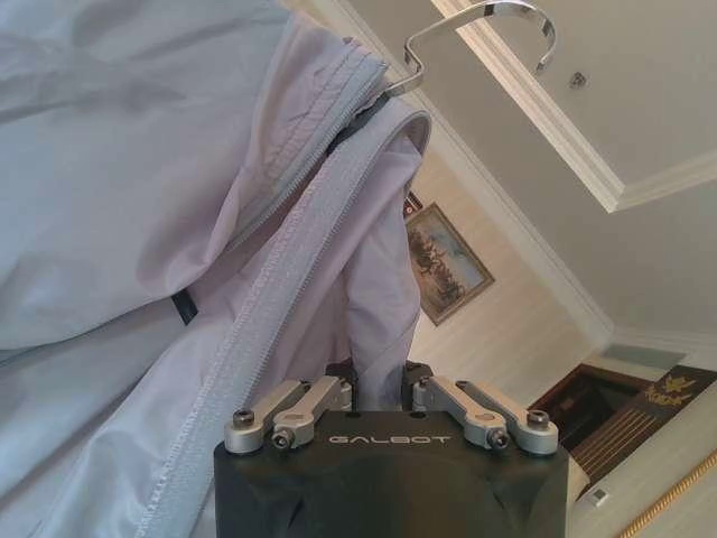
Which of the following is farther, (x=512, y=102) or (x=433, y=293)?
(x=433, y=293)

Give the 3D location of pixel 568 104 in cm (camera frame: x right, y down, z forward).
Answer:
(123.8, -96.2, 249.9)

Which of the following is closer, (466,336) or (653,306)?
(653,306)

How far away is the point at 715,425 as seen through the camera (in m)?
2.104

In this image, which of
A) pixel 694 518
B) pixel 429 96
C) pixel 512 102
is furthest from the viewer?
pixel 429 96

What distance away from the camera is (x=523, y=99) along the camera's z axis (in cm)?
264.3

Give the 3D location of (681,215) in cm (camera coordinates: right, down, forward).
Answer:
(165.0, -28.2, 217.7)

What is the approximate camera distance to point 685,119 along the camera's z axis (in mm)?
1960

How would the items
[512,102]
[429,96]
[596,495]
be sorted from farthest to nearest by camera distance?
[429,96], [512,102], [596,495]

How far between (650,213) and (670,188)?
0.723 ft

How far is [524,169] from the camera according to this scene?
311.2 cm

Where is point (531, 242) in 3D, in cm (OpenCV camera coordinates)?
(147.7, -24.3, 362.0)

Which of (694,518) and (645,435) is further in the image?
(645,435)

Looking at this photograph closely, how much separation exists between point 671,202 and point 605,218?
53.8 centimetres

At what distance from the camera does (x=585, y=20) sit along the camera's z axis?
2.032m

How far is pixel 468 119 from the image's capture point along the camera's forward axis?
10.812 feet

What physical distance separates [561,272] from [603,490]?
182.3cm

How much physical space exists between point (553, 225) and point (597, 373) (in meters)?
1.145

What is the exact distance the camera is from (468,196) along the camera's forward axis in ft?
11.922

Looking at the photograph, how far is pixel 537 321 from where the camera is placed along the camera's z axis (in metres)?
3.580

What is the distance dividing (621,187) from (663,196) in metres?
0.410

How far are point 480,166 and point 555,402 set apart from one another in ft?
6.498

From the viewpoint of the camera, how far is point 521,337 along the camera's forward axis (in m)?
3.568
